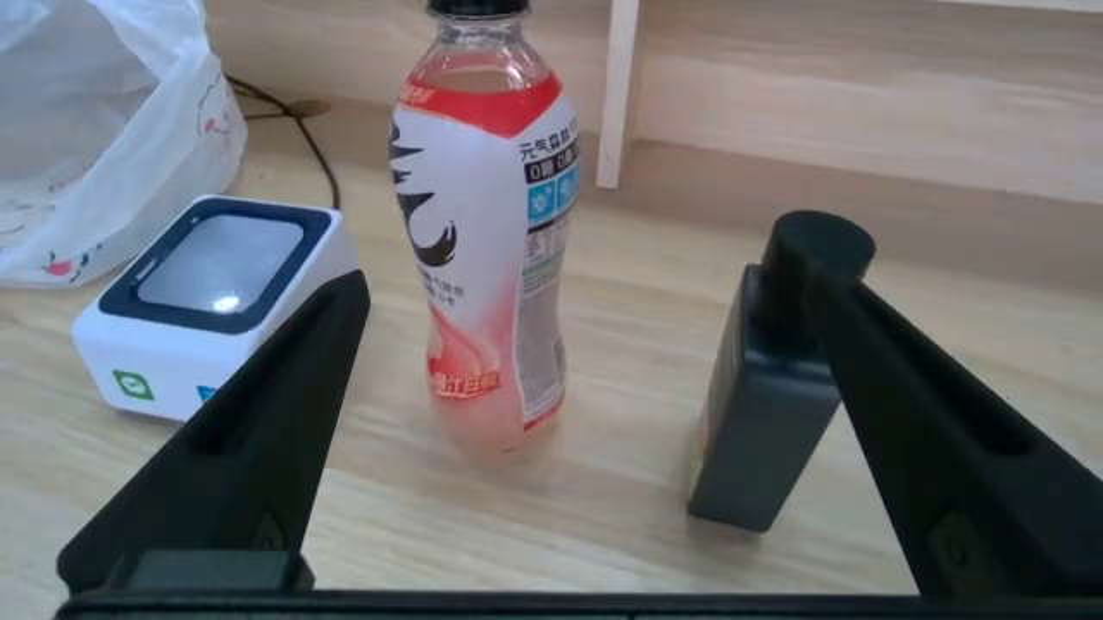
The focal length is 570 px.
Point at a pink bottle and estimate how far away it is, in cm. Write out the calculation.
Pixel: (483, 241)
Endpoints: (405, 225), (567, 225)
Size in pixels = 567 - 405 = 162 px
True size ≈ 5.6 cm
Distance = focal length × true size / size in pixels = 570 × 5.6 / 162 = 19.7 cm
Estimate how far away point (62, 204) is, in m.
0.344
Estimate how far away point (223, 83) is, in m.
0.404
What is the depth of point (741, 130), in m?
0.504
